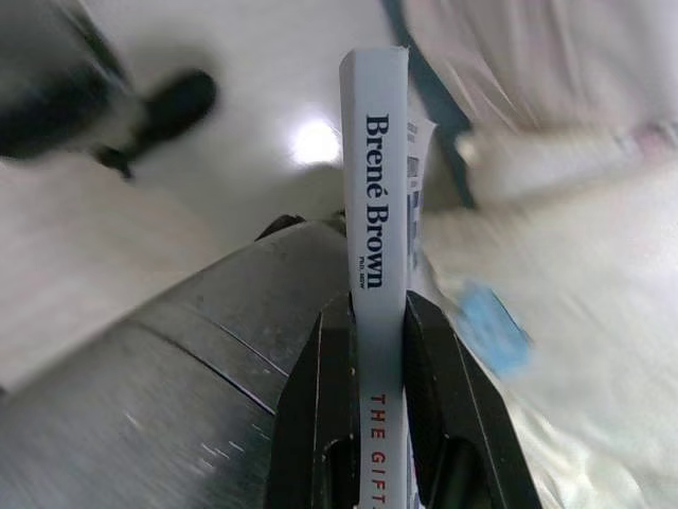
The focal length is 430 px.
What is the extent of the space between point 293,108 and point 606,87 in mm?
437

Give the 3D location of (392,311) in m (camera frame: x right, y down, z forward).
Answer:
(0.011, 0.013, 0.091)

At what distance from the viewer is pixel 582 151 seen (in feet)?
0.793

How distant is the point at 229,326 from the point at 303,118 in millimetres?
520

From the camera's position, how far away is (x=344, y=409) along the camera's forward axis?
68mm

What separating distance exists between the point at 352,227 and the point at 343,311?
18mm

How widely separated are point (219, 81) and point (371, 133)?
57.2 cm

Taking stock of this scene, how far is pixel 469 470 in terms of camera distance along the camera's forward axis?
0.066m

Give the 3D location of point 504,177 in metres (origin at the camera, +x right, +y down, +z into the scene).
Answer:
(0.115, -0.049, 0.295)

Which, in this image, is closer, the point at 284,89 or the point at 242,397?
the point at 242,397

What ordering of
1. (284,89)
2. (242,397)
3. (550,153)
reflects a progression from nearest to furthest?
(242,397) → (550,153) → (284,89)

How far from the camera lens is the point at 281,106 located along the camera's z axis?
0.597 meters

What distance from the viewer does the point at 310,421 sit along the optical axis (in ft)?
0.219

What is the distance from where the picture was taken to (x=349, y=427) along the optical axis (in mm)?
66

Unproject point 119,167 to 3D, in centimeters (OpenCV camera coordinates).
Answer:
(-30.2, -11.3, 58.3)

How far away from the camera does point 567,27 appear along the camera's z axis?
23.6cm

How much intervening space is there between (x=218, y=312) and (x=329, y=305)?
4.9 cm

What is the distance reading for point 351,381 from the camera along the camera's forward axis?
0.073m

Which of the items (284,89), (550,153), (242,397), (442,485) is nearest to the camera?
(442,485)

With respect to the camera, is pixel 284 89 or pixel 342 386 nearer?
pixel 342 386

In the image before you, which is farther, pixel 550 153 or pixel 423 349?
pixel 550 153

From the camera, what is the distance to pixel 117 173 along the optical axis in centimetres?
60.2

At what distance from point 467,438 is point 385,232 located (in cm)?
4.1
